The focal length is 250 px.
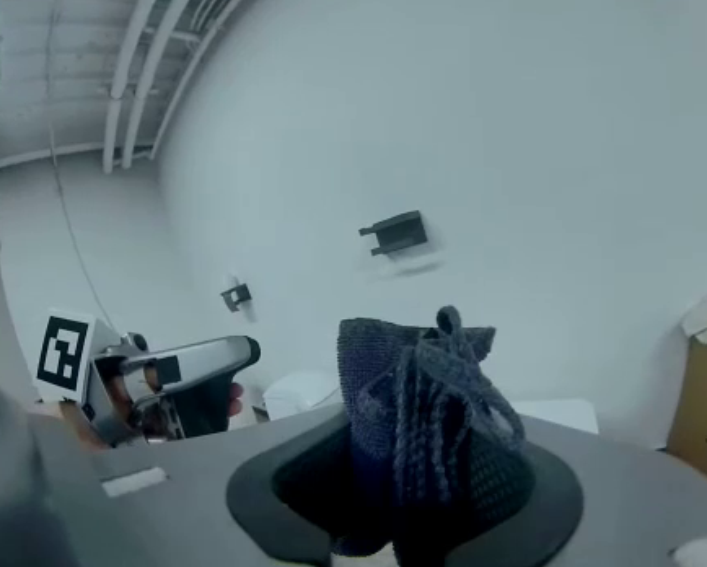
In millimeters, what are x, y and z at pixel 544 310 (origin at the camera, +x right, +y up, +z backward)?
(526, -79, -548)

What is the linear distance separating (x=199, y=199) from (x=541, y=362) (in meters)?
2.040

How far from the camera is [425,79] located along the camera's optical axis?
1.792 feet

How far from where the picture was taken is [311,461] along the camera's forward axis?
6.8cm

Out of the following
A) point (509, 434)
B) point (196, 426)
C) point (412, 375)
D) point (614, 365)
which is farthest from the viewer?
point (614, 365)

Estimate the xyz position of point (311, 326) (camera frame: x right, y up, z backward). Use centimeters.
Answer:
(-20.1, -20.6, -118.5)

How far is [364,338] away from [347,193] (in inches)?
31.83

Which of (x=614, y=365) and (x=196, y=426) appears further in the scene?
(x=614, y=365)

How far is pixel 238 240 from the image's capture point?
1.352m

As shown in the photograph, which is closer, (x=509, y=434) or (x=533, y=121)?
(x=509, y=434)

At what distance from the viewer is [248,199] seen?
3.896 ft

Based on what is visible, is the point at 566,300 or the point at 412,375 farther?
the point at 566,300

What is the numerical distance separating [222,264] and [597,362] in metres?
1.936

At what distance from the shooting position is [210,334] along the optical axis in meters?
2.111

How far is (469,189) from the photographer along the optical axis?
0.581 meters

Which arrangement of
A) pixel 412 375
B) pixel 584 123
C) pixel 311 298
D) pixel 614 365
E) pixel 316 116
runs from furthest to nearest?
1. pixel 311 298
2. pixel 316 116
3. pixel 614 365
4. pixel 584 123
5. pixel 412 375

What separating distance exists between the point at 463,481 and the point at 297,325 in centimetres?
123.7

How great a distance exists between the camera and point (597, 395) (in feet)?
1.626

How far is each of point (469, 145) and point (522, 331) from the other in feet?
1.822

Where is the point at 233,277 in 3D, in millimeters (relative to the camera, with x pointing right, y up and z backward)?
(-749, 33, -1512)

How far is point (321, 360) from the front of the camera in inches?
48.54

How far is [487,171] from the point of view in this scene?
0.536 meters

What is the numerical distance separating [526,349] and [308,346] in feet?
3.265
